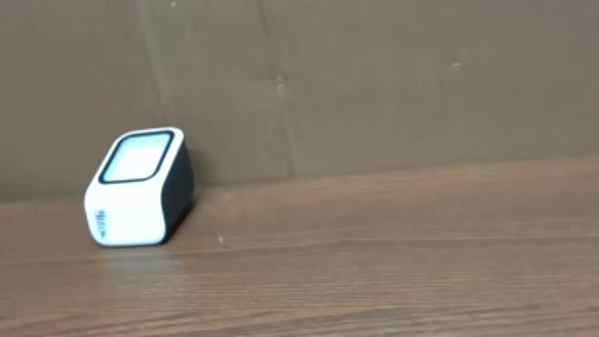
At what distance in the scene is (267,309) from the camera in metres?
0.42

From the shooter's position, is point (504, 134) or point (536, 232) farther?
point (504, 134)

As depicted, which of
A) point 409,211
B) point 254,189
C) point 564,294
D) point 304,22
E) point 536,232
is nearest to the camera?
point 564,294

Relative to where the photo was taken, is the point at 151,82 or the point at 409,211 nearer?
the point at 409,211

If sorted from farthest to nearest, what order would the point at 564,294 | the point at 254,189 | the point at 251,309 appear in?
the point at 254,189 > the point at 251,309 > the point at 564,294

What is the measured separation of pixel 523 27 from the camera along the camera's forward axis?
54.2 cm

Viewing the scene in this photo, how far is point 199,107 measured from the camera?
652 millimetres

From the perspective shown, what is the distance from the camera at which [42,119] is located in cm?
71.0

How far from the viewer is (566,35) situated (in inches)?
21.10

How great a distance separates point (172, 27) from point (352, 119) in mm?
228

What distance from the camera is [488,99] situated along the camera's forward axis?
577 millimetres

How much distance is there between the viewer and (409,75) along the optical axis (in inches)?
23.00

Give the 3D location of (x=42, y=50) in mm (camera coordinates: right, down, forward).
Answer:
(-314, -143, 668)

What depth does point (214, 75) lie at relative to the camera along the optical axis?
632mm

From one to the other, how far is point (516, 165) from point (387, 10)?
0.705ft

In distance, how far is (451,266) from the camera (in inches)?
17.12

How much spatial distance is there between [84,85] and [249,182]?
0.779 feet

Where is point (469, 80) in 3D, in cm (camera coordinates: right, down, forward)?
(17.8, -9.1, 57.3)

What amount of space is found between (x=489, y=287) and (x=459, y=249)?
0.06 metres

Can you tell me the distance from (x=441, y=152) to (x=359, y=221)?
146 mm

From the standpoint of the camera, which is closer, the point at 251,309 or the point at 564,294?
the point at 564,294

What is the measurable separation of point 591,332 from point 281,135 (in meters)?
0.40

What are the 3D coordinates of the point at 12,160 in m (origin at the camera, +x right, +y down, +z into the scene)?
(-0.399, -0.010, 0.750)
